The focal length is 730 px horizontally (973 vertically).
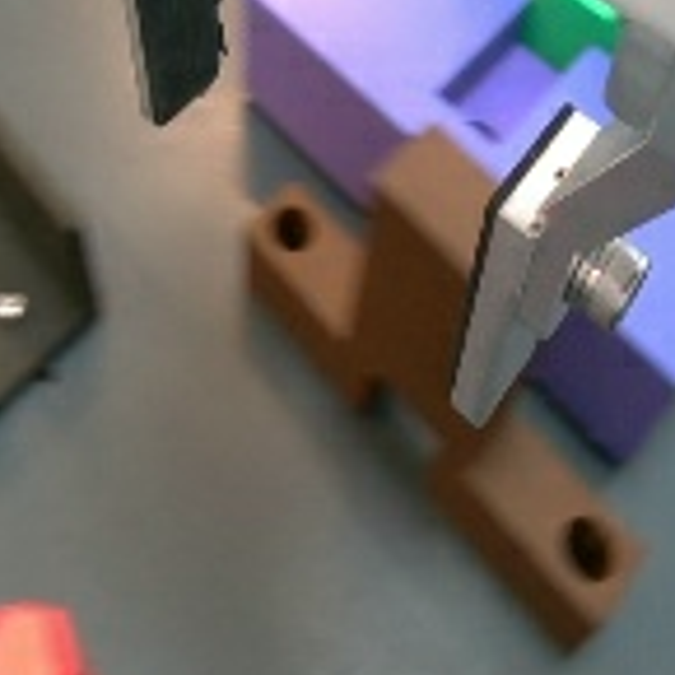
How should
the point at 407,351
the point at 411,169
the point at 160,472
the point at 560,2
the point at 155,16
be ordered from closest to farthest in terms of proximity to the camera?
the point at 155,16
the point at 411,169
the point at 407,351
the point at 160,472
the point at 560,2

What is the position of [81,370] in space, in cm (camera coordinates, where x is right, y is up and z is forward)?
(-10.9, -1.0, 30.1)

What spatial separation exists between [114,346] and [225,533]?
8.1 cm

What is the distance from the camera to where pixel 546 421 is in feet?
1.042

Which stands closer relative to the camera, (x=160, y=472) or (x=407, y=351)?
(x=407, y=351)

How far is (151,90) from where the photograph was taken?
0.166 metres

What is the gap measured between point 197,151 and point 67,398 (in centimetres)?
11.9

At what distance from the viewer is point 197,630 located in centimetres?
26.2

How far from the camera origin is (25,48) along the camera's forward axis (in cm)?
38.0

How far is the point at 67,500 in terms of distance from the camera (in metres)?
0.277

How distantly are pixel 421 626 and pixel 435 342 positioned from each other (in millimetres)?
84

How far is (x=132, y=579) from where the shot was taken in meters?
0.266

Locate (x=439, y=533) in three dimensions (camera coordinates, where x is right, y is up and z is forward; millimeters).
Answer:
(40, -58, 290)

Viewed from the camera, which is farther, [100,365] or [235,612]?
[100,365]

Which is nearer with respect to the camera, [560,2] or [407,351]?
[407,351]

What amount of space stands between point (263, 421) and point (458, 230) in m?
0.114

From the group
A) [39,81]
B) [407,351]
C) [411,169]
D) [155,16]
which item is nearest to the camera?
[155,16]

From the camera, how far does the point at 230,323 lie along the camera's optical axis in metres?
0.320

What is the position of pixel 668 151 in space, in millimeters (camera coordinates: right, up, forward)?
(40, 17, 93)

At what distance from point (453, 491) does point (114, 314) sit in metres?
0.156

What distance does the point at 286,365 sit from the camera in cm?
31.5

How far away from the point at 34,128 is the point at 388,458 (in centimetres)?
21.7

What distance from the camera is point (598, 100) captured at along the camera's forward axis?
12.88 inches
